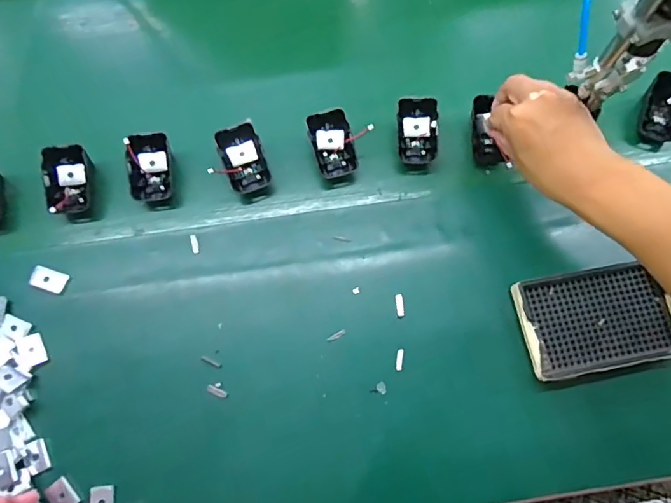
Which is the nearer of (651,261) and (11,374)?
(651,261)

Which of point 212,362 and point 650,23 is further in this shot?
point 212,362

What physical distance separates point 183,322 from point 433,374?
0.802 feet

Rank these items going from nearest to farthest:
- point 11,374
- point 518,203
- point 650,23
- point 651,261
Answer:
point 650,23 → point 651,261 → point 11,374 → point 518,203

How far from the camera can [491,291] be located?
0.501 metres

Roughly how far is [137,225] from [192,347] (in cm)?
14.8

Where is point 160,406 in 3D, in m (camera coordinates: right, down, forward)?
(-0.162, 0.143, 0.465)

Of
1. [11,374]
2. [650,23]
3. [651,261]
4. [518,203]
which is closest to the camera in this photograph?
[650,23]

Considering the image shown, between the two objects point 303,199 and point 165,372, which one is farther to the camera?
point 303,199

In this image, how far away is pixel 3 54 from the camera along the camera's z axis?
0.631 m

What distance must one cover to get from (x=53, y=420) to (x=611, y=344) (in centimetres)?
52.3

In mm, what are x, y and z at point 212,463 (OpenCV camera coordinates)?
(-110, 190, 451)

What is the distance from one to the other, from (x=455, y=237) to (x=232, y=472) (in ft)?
1.021

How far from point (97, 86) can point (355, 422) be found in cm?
59.5

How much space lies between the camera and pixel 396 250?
0.513 metres

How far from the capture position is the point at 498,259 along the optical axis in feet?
1.690

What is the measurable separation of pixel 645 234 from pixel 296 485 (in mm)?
361

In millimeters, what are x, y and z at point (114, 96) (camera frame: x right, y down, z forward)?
(-326, -228, 737)

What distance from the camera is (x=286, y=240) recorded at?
515 millimetres

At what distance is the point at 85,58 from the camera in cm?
70.6

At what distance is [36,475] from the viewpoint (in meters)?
0.452

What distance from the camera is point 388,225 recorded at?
0.524 metres

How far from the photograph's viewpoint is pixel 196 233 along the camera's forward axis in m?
0.518
